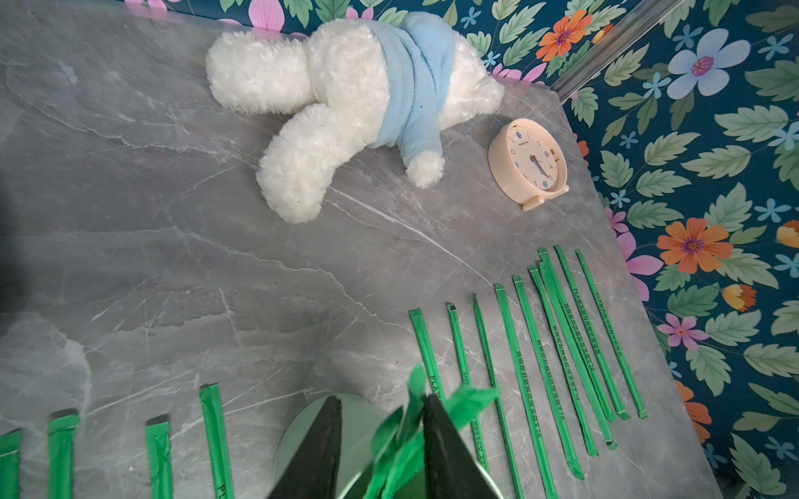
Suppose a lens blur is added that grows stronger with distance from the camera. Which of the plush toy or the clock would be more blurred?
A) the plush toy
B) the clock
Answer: B
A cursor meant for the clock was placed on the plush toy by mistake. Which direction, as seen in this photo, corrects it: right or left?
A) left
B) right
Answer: B
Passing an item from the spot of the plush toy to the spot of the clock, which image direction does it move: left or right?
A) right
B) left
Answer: A
